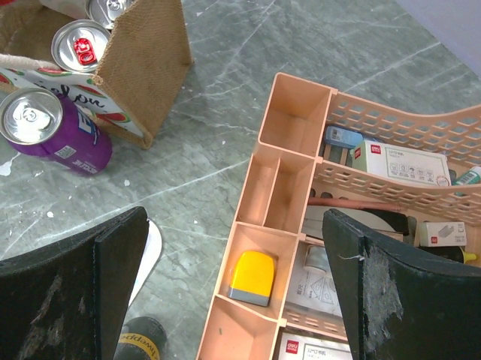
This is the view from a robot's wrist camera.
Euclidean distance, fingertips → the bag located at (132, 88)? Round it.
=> Close to 20 cm.
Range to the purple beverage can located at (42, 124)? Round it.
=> About 25 cm.
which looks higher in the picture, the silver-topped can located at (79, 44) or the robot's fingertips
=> The silver-topped can located at (79, 44) is higher in the picture.
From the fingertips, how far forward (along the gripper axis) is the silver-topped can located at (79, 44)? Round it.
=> Approx. 16 cm.
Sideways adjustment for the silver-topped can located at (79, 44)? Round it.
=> Close to 14 cm to the left.
